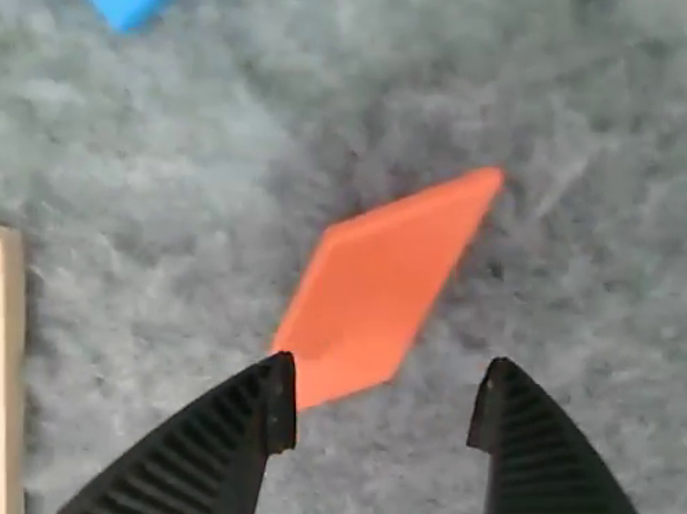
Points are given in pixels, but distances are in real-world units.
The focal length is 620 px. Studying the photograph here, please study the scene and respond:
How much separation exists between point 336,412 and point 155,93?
0.080 m

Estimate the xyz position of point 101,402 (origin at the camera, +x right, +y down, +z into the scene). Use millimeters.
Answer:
(-56, 34, 144)

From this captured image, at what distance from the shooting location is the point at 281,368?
117 millimetres

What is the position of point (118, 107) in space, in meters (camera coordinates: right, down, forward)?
(-0.045, -0.030, 0.124)

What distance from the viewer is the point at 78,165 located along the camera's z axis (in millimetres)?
128

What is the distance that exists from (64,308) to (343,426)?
0.069m

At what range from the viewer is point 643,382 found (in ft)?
0.464

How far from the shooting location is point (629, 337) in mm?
138

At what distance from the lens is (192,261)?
0.134 metres

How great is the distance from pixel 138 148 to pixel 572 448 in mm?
98

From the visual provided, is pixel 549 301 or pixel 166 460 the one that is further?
pixel 549 301

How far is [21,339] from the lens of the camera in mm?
137

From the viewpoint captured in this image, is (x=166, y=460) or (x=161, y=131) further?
(x=161, y=131)

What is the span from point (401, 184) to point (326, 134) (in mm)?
18

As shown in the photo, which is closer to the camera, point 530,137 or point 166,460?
point 166,460

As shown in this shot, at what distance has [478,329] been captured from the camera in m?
0.138

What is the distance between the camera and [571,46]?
12.0cm
